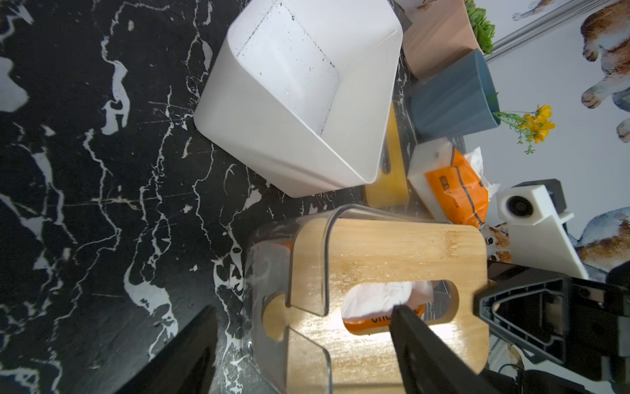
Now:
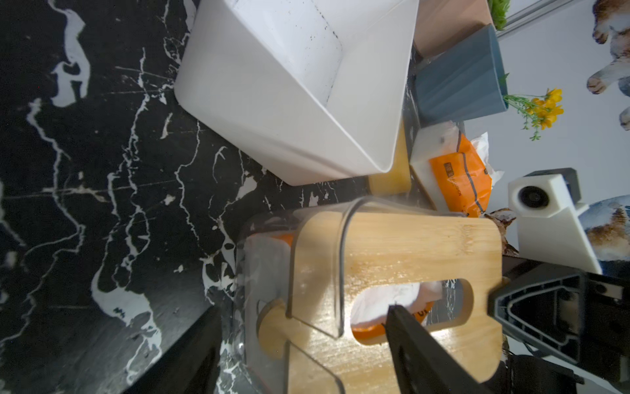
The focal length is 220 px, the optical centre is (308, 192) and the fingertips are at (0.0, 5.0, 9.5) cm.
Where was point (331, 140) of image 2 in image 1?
[322, 158]
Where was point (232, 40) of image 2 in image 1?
[239, 82]
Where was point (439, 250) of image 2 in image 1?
[424, 253]
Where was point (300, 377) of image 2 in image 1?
[295, 354]
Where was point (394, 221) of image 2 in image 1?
[380, 227]
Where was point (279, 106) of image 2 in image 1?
[277, 131]
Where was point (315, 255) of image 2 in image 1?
[307, 255]
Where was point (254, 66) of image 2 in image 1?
[255, 98]
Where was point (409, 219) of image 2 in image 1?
[394, 225]
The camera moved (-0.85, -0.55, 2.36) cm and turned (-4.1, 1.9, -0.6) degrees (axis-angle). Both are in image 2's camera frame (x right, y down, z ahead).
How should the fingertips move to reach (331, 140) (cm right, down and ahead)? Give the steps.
Match in image 1: (322, 158)
Lens distortion: small
With the camera's turn undone = (322, 158) rotated by (4.1, -1.9, 0.6) degrees = (315, 142)
Shift in x = 315 - 331 = -16 px
Pixels from centre = 315 - 308 = 7 px
Depth = (focal length * move right - pixels from centre * move ahead) / shift = (220 * (-0.85) - 7 * 2.36) / (-16) = (-187 - 16.52) / (-16) = -203.52 / (-16) = 12.7 cm
Right of the camera: about 1.4 cm
Down from the camera: about -2.8 cm
From the fingertips = (right, down, depth) - fingertips = (1.4, -2.8, 12.7) - (0.0, 5.0, 9.5) = (1.4, -7.8, 3.2) cm
Would the fingertips close on that exact spot? no
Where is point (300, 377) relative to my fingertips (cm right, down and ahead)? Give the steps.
Match in image 1: (295, 354)
Lens distortion: small
With the camera's turn undone = (295, 354) rotated by (4.1, -1.9, 0.6) degrees = (287, 331)
Shift in y = 331 - 377 = -46 px
Pixels from centre = 331 - 192 = 139 px
Depth = (focal length * move down - pixels from centre * move ahead) / shift = (220 * (-0.55) - 139 * 2.36) / (-46) = (-121 - 328.04) / (-46) = -449.04 / (-46) = 9.8 cm
Right of the camera: about -0.4 cm
Down from the camera: about 7.7 cm
From the fingertips = (right, down, depth) - fingertips = (-0.4, 7.7, 9.8) - (0.0, 5.0, 9.5) = (-0.4, 2.7, 0.3) cm
Would the fingertips close on that exact spot? no
